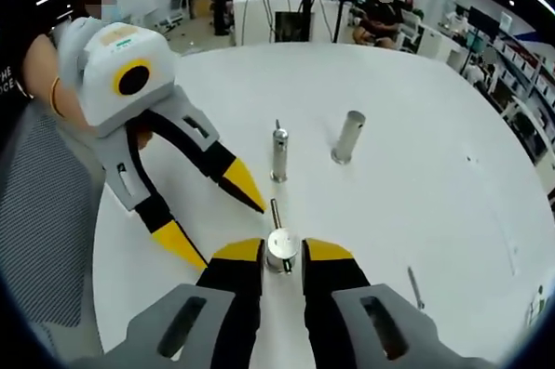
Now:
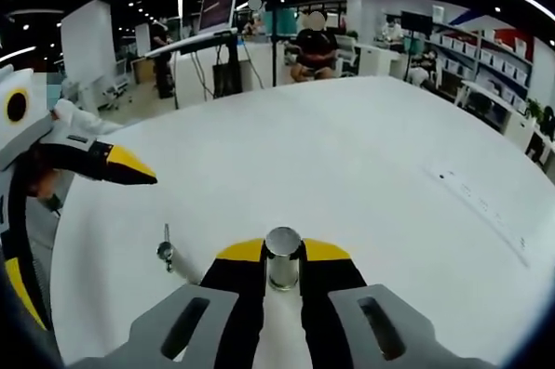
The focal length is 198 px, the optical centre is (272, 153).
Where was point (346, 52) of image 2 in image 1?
[409, 28]
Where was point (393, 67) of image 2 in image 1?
[452, 57]
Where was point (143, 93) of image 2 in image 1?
[198, 28]
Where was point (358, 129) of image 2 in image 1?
[413, 100]
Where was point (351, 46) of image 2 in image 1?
[415, 23]
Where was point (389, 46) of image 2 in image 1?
[452, 36]
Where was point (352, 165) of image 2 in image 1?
[404, 125]
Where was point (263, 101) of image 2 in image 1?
[334, 54]
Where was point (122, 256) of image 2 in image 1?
hidden
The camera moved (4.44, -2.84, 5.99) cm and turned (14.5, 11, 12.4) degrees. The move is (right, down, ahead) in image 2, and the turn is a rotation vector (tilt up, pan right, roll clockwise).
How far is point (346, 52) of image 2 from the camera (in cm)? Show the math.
In image 1: (409, 28)
Lens distortion: too large to triangulate
Depth ≈ 307.6 cm
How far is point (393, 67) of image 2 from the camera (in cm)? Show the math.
In image 1: (452, 57)
Lens distortion: too large to triangulate
Depth ≈ 291.9 cm
